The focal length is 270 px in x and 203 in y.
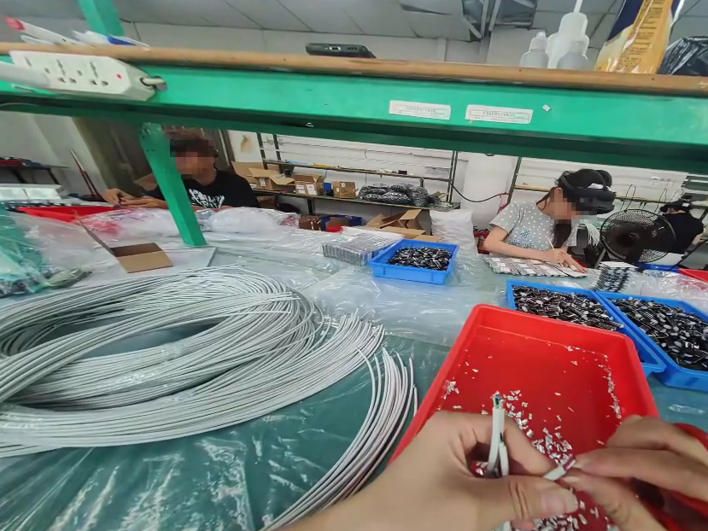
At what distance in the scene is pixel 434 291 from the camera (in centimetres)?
71.1

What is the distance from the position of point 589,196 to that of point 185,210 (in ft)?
4.234

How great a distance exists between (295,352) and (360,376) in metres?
0.130

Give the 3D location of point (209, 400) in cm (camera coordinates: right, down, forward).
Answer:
(-16.4, 21.8, 39.3)

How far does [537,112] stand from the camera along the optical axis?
261mm

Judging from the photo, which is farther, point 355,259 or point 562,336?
point 355,259

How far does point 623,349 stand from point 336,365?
1.457 feet

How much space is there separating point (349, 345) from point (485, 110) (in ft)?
1.642

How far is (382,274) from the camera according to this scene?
0.827 meters

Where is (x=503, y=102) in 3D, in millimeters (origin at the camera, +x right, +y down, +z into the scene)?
(165, -247, 277)

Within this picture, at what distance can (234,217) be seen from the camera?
48.51 inches

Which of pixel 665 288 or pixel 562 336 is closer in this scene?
pixel 562 336

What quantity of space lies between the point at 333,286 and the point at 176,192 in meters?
0.614

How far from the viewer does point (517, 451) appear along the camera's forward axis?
0.113 meters

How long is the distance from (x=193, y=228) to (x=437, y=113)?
98.5 cm

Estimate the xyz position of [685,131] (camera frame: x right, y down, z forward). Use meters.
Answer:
(0.338, -0.194, 0.191)

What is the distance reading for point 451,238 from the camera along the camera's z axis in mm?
2318

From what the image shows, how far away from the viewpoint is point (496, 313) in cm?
40.7

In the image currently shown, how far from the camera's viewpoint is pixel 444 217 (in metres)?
2.454

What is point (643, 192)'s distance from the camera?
1.928 metres
